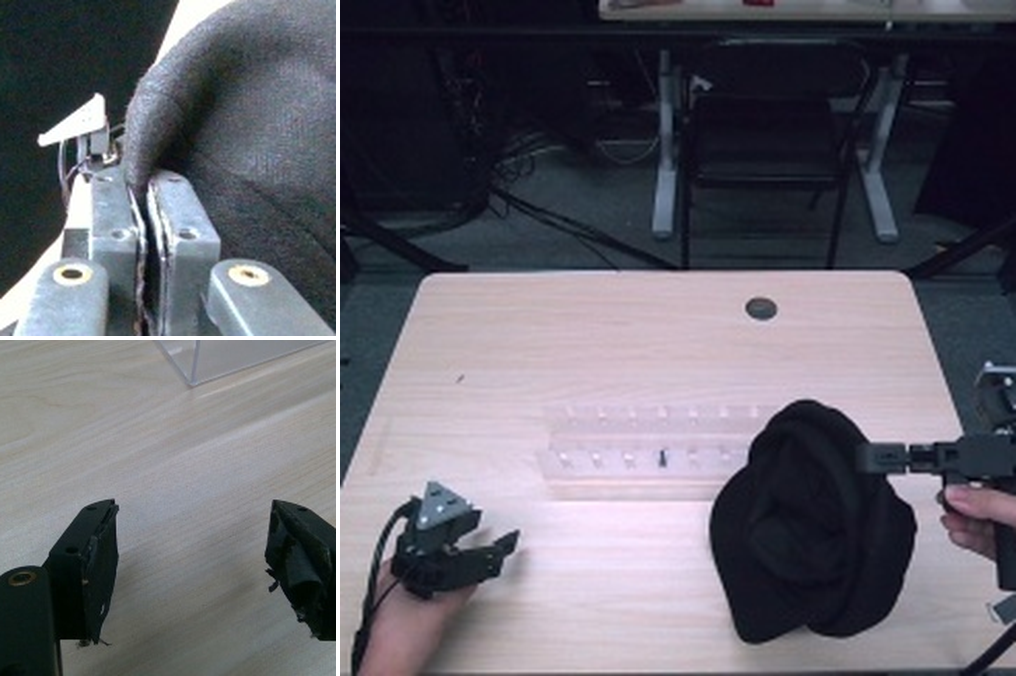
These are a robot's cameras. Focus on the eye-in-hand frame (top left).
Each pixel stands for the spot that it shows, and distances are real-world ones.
So how far is the spot at 21,169 from the spot at 133,77?
=> approximately 0.45 meters
Measure the straight-line distance from the spot at 44,11 to the spot at 21,227.
=> approximately 0.66 meters
Looking at this photo, is the spot at 19,52 or the spot at 62,124 farther from where the picture was taken?
=> the spot at 19,52
What depth does the camera see the spot at 133,77 at?
=> approximately 1.42 meters
The spot at 21,169 is how far from the camera?
=> approximately 1.32 meters
In this picture, how far from the camera is the spot at 75,32?
=> approximately 1.30 meters
